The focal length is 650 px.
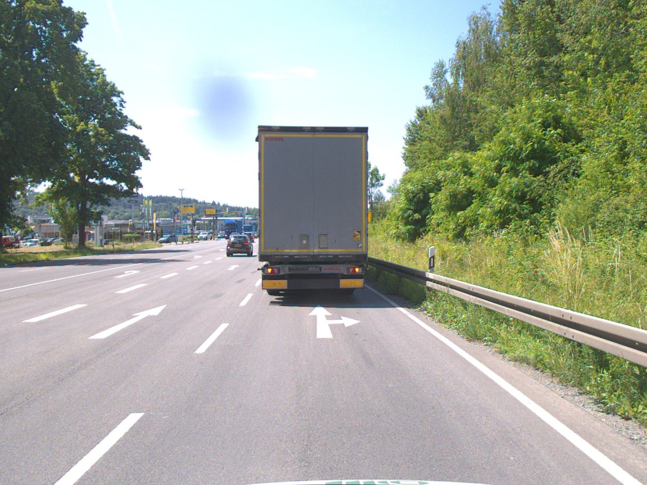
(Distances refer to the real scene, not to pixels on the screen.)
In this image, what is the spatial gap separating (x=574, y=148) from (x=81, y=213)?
52.2 metres

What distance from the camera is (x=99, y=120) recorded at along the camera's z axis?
62.7 meters

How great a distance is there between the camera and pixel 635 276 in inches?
456

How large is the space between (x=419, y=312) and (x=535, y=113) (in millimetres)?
12742

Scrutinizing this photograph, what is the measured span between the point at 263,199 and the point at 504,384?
915 centimetres

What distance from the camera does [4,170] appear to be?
37.0 metres

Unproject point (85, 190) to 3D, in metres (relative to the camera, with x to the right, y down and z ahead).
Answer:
(-21.78, -4.55, 60.57)

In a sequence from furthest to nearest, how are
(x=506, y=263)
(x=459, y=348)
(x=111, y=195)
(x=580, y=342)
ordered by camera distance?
(x=111, y=195)
(x=506, y=263)
(x=459, y=348)
(x=580, y=342)

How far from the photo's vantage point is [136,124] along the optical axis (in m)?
61.5

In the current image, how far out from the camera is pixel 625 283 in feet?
37.8

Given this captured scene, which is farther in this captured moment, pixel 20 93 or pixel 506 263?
pixel 20 93

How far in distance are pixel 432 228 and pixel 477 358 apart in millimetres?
24283

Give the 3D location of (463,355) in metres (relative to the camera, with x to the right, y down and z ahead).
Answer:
(1.83, 1.41, 8.48)

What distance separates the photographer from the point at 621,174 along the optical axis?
55.0 ft

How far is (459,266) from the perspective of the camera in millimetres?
22748

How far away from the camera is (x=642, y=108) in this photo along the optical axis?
59.8 feet

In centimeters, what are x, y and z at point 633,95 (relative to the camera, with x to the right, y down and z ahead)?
(968, -437, 2007)

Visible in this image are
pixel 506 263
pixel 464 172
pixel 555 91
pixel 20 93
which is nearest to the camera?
pixel 506 263

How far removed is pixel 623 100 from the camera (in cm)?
2043

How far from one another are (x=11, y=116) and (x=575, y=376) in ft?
124

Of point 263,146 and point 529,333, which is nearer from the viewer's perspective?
point 529,333

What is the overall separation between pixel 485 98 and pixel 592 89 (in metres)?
6.41

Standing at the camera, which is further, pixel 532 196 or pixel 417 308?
pixel 532 196
